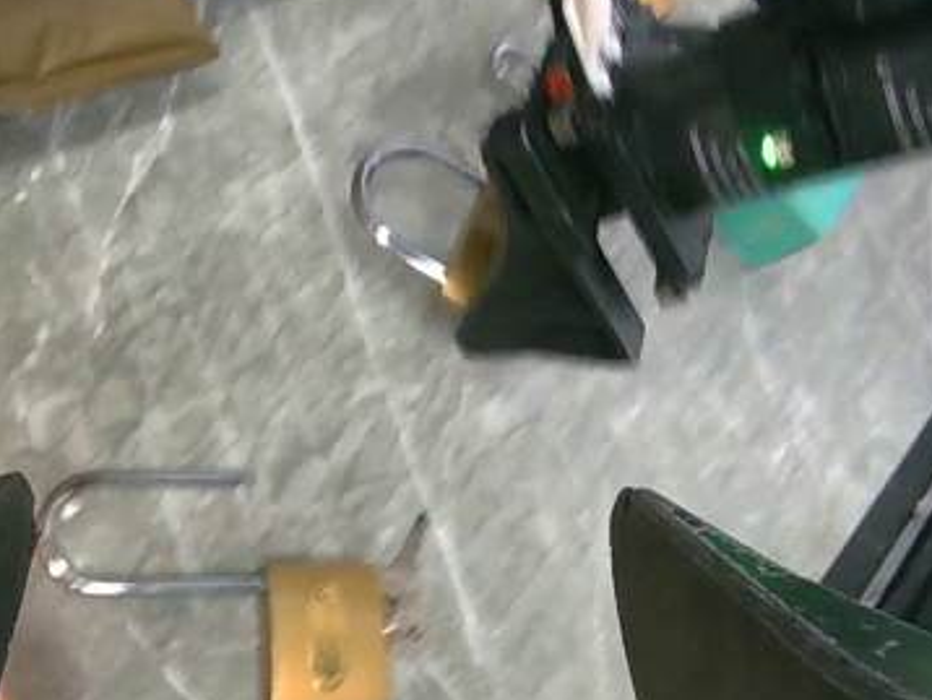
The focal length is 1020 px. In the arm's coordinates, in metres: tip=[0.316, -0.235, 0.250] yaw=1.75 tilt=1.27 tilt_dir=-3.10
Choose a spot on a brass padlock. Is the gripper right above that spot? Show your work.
Brass padlock: at (459, 274)
Spot straight below the gripper: (66, 655)
Offset right in the picture ≈ 0.130 m
Offset up in the picture ≈ 0.150 m
Picture right, in the arm's axes = (cos(yaw), sin(yaw)) = (cos(1.75), sin(1.75)) = (-0.178, 0.984)
Picture up, in the arm's axes = (-sin(yaw), cos(yaw)) = (-0.984, -0.178)
Move = offset right × picture right + offset up × picture up = 0.130 × (-0.178, 0.984) + 0.150 × (-0.984, -0.178) = (-0.171, 0.101) m
New position = tip + move = (0.316, -0.235) + (-0.171, 0.101) = (0.145, -0.134) m
Length of the move = √((-0.171)² + 0.101²) = 0.199 m
Lined up (within 0.02 m)? 0.199 ≥ 0.02, so no
